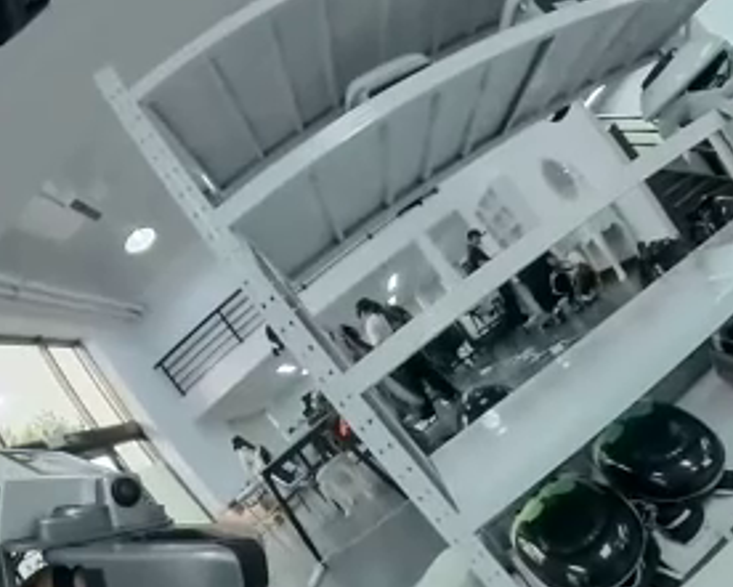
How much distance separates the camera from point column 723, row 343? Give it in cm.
Approximately 108.3 centimetres.
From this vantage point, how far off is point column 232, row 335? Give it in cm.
725.2 centimetres.
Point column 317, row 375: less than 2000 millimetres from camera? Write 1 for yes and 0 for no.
1
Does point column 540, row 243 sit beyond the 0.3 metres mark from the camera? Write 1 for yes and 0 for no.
1
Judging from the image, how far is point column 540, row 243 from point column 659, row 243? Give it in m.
1.335 metres
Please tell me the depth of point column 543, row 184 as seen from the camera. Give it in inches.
Around 183.4 inches.
